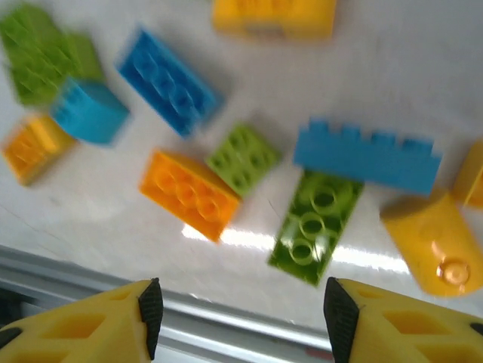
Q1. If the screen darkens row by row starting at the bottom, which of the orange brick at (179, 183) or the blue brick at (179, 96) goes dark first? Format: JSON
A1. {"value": "the orange brick"}

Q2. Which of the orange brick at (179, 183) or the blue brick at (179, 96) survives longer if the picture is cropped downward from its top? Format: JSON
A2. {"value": "the orange brick"}

